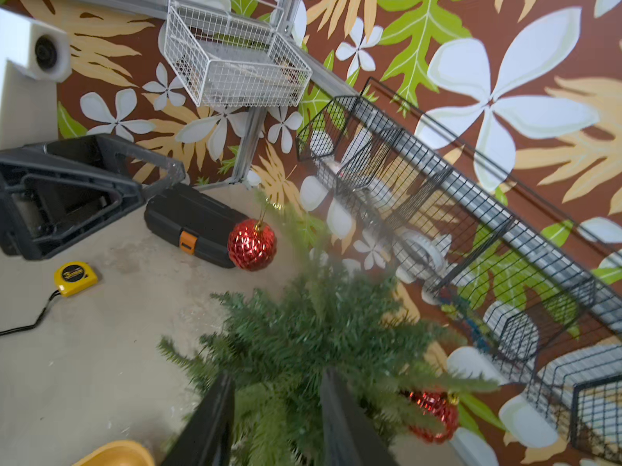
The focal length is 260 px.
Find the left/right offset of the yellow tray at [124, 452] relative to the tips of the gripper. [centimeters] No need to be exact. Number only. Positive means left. 20
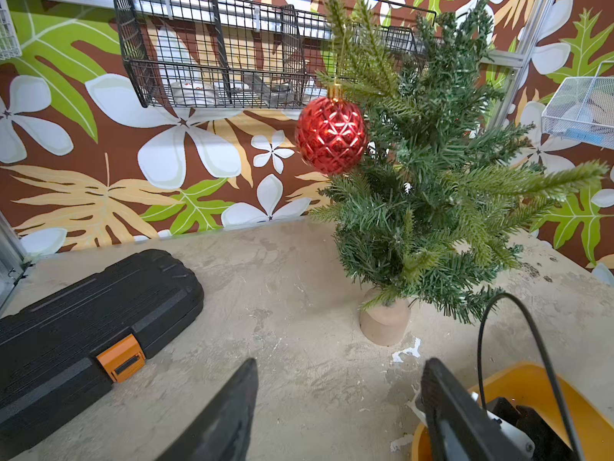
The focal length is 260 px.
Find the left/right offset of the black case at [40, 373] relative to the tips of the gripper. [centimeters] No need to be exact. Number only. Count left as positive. 31
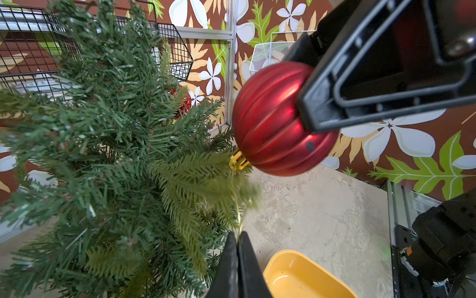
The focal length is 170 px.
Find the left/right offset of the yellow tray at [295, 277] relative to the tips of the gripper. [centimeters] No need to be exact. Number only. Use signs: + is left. -12
